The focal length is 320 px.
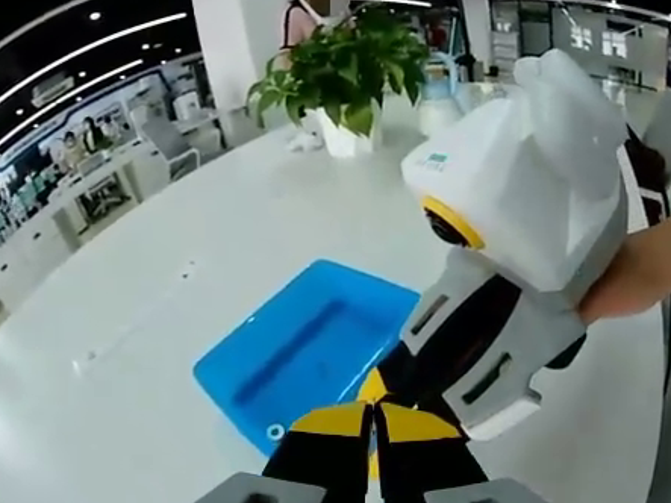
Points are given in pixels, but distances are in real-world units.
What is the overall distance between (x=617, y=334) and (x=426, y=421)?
265 mm

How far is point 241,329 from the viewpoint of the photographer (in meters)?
0.265

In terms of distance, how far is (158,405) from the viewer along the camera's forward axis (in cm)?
27.8

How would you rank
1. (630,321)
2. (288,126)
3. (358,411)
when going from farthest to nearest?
1. (288,126)
2. (630,321)
3. (358,411)

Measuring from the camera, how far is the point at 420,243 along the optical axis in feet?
1.308

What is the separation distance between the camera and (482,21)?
12.890 feet

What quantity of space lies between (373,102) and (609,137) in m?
0.577

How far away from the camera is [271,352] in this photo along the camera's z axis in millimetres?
290

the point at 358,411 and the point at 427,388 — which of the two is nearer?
the point at 358,411

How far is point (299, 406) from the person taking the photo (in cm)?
25.1

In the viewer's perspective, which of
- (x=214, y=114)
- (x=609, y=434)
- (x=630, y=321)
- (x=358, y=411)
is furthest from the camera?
(x=214, y=114)

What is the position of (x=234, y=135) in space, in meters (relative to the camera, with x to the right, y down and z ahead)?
(-1.034, -1.134, 2.918)

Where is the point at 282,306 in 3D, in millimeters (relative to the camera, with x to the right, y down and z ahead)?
(-50, 52, 293)

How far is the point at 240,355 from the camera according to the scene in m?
0.266

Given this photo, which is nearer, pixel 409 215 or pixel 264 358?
pixel 264 358

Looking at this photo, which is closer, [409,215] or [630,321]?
[630,321]

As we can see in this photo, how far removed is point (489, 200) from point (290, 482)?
0.284 feet

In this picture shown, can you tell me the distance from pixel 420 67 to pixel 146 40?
5017mm

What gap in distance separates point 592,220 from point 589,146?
0.074 ft

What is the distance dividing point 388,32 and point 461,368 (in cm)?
63.9

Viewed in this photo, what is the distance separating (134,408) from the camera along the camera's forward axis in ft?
0.910

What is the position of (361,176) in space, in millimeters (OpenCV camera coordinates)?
(49, -146, 610)

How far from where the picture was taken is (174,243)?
1.871 feet
